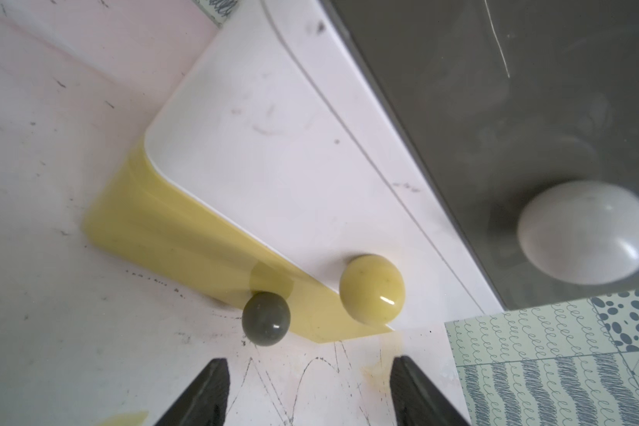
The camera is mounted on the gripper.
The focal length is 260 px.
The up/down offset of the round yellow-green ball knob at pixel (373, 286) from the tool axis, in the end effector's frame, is 0.020 m up.
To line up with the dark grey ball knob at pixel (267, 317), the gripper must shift left.
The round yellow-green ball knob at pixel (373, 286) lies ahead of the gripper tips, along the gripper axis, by 0.021 m.
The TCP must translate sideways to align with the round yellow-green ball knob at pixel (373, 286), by 0.025 m right.
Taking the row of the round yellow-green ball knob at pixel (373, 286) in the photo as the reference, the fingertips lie below it.
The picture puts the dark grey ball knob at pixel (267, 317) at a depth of 0.142 m.
